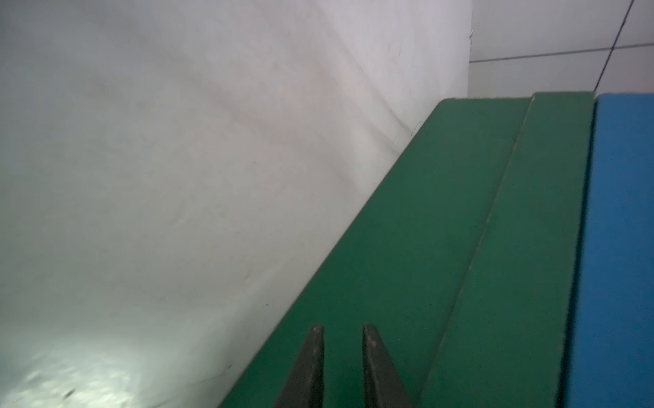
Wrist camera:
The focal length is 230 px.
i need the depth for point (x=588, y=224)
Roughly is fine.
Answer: 4 inches.
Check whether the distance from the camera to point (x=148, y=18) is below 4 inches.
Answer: Yes.
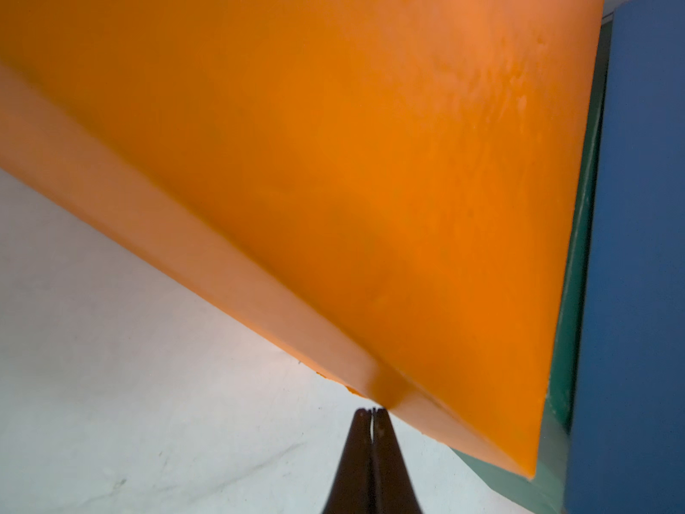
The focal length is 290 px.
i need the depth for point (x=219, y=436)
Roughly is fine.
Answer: 5 inches.
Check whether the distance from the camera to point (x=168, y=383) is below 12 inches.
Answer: Yes.
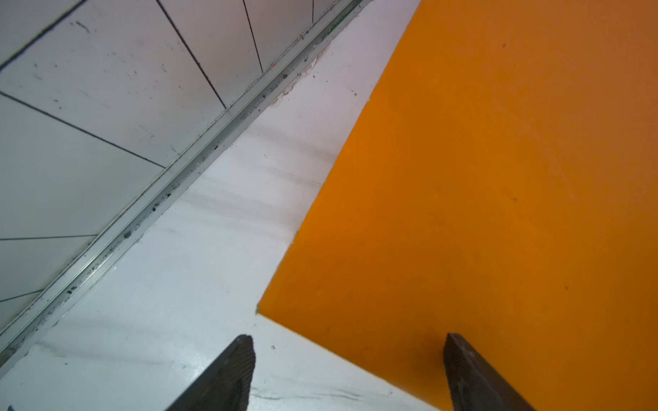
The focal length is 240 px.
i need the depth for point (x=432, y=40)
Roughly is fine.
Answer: 4 inches.
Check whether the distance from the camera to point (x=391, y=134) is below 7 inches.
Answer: Yes.
